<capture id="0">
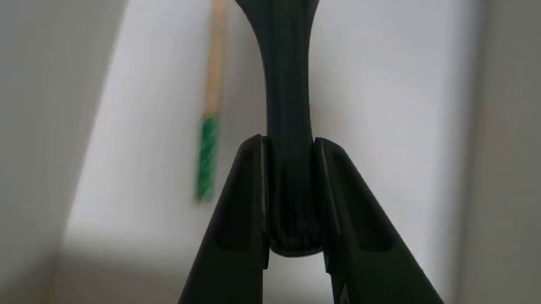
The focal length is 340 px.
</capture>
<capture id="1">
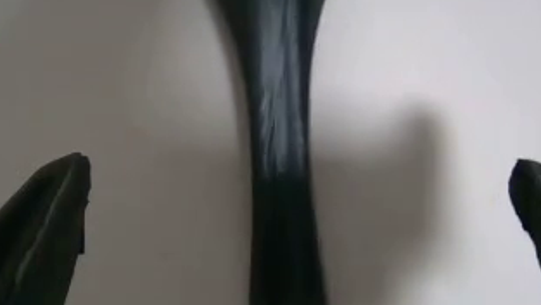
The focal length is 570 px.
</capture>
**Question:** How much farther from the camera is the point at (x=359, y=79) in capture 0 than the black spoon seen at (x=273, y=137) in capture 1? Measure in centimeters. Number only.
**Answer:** 12.4

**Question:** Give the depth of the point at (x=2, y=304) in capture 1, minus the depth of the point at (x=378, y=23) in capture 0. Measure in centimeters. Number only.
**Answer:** -21.1

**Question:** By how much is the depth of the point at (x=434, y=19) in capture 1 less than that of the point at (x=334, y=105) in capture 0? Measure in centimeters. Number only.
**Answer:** 11.3

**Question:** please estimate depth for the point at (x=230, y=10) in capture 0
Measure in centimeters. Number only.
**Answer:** 30.6

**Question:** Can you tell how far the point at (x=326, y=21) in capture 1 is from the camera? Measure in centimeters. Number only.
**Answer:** 17.2

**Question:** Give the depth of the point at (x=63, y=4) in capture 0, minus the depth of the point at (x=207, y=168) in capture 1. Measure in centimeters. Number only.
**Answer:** 7.8

